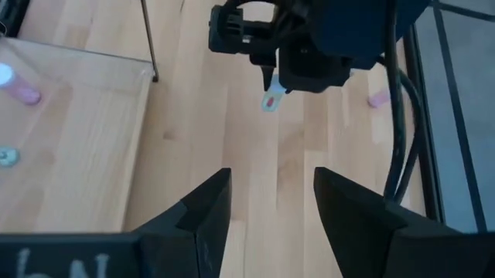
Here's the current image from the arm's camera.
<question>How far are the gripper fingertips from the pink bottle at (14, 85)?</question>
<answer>roughly 32.8 centimetres</answer>
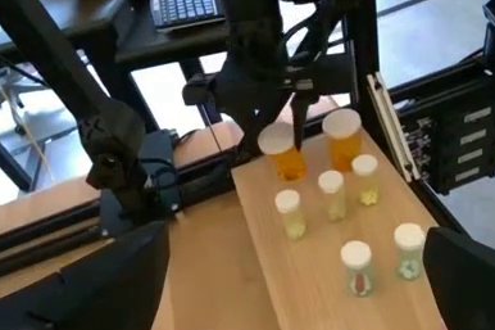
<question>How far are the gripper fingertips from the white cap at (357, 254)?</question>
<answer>roughly 28.2 centimetres</answer>
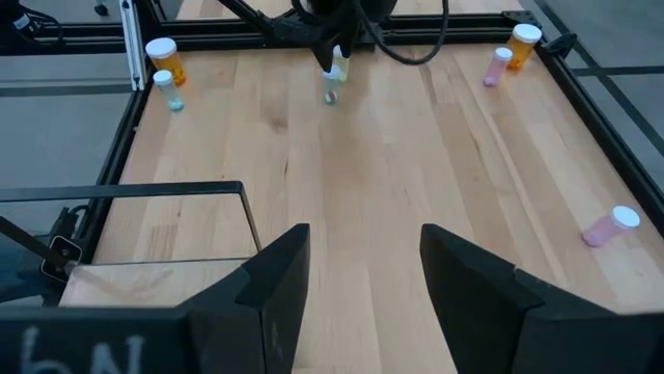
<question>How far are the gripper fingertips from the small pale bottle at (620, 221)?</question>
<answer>roughly 40.9 centimetres</answer>
